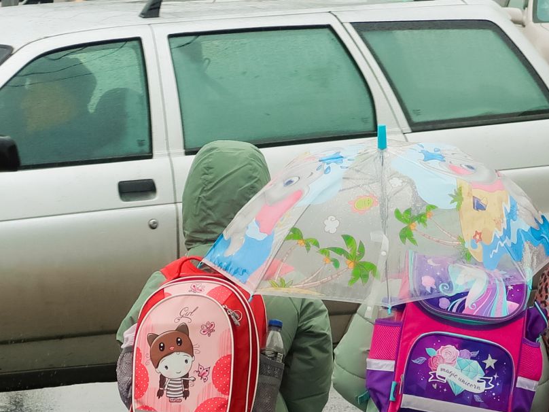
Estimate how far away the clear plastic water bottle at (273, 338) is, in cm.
1003.1
